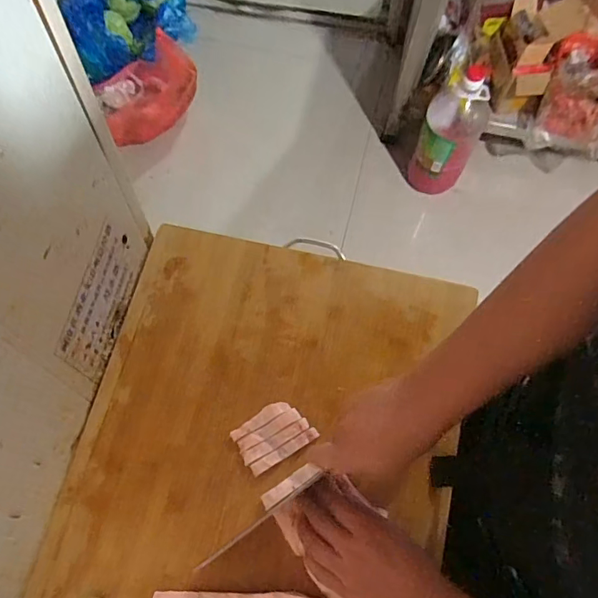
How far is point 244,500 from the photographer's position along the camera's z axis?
442mm

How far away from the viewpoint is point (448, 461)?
45.7 centimetres

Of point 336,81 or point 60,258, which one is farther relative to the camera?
point 336,81

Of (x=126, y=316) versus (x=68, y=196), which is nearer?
(x=68, y=196)

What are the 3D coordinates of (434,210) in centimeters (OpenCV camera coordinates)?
(39.9, -24.2, 149.7)

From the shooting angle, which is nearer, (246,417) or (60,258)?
(60,258)

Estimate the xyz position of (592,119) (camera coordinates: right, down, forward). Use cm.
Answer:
(74.1, -43.4, 134.7)

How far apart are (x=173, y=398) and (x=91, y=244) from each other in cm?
17.3

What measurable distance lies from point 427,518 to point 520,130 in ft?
4.391

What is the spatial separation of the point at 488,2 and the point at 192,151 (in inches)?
35.38

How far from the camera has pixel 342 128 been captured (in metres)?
1.615

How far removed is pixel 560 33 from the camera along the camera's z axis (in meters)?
1.406

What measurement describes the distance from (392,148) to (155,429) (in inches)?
50.79

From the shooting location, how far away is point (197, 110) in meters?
1.580

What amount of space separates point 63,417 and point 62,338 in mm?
88

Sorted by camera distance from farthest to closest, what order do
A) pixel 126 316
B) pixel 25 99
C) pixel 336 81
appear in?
1. pixel 336 81
2. pixel 126 316
3. pixel 25 99

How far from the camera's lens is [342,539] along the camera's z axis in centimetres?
38.2

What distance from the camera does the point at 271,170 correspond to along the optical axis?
160.1cm

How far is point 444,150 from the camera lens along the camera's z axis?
1358 millimetres

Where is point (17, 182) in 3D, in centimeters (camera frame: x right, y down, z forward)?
(-19.9, -7.8, 33.2)

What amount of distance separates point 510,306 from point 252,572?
0.326m

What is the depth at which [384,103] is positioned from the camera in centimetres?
165.1

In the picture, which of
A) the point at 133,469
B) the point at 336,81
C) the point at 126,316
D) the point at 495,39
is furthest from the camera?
the point at 336,81
